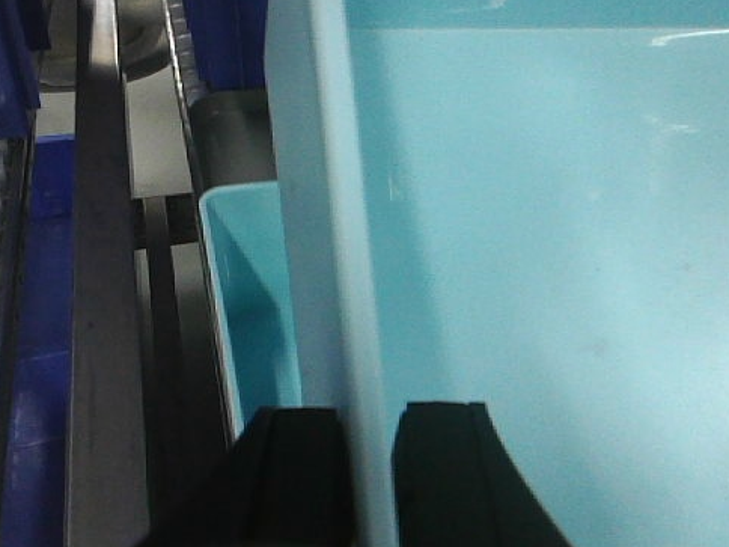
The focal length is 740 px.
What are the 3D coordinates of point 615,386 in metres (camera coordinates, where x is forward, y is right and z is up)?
(0.203, 0.067, -0.030)

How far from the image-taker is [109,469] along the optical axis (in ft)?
1.231

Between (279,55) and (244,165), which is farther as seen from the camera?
(244,165)

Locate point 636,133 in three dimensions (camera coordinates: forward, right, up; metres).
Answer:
(0.215, 0.078, 0.040)

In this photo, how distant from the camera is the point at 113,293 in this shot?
0.461 metres

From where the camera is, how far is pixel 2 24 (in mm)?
518

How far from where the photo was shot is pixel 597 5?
0.223 meters

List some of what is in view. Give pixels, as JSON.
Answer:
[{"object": "pale-blue plastic lip", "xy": [247, 302]}]

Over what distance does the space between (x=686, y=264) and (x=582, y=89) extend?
0.188 ft

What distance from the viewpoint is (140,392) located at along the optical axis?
0.411 meters

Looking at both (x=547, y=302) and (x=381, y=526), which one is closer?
(x=381, y=526)

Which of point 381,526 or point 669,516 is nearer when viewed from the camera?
point 381,526

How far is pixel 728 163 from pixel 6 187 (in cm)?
53.7

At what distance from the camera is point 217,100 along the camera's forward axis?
65.8 cm

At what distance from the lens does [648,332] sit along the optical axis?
204mm

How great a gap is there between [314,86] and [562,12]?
0.124 m

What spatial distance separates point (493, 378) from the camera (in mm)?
202

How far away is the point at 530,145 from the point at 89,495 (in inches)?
10.86
